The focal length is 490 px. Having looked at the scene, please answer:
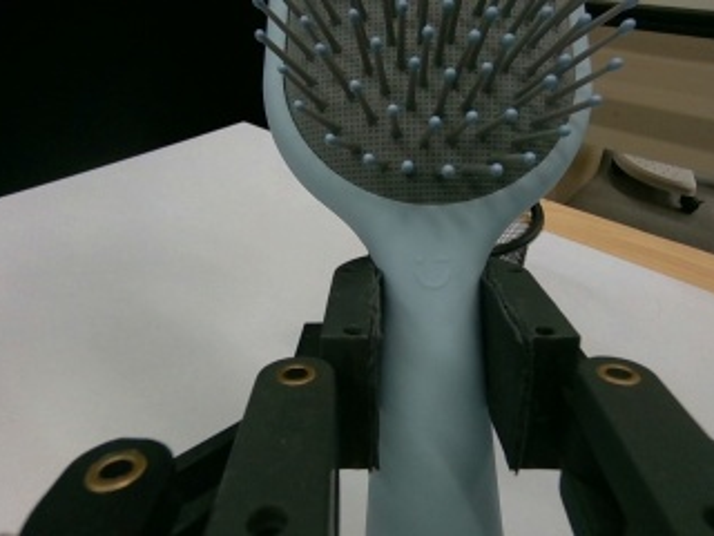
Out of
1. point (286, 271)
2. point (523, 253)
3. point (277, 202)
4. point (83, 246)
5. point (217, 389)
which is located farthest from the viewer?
point (277, 202)

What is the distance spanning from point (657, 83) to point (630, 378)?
1.386 m

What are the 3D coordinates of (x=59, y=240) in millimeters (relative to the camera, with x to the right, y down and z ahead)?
(-240, -23, 404)

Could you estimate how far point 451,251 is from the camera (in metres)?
0.086

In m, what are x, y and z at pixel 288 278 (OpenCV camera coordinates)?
(-0.049, 0.007, 0.356)

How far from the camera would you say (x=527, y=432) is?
0.076 meters

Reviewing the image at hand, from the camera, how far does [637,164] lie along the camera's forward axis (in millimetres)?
1725

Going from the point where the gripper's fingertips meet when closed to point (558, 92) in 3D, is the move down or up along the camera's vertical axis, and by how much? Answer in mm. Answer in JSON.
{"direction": "up", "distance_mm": 39}

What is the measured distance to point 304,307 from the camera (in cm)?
32.9

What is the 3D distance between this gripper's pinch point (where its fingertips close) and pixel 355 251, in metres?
0.273

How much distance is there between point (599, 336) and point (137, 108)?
1059 mm

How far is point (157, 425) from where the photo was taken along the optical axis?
0.836ft

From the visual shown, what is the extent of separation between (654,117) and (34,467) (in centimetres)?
142.2

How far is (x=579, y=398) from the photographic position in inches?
2.70

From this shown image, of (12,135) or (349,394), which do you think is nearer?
(349,394)

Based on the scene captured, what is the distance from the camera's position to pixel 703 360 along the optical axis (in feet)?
0.916

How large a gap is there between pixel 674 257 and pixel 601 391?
0.412 meters

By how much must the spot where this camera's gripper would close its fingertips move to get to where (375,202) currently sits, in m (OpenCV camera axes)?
(-0.012, -0.018, -0.025)

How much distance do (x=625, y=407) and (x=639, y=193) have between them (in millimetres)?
2008

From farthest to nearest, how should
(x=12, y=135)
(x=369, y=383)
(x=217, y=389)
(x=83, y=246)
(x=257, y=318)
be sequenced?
(x=12, y=135) → (x=83, y=246) → (x=257, y=318) → (x=217, y=389) → (x=369, y=383)

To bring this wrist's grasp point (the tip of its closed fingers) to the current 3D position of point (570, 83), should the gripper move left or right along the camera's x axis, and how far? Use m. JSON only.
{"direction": "right", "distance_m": 0.025}

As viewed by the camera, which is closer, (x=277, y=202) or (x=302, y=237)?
(x=302, y=237)

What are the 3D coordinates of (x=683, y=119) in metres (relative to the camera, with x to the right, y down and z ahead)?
(0.819, -0.372, 1.160)

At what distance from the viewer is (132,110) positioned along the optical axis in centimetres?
105.7

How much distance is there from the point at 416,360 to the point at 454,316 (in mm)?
11

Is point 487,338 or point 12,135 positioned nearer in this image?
point 487,338

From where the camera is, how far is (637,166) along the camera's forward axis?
1724 mm
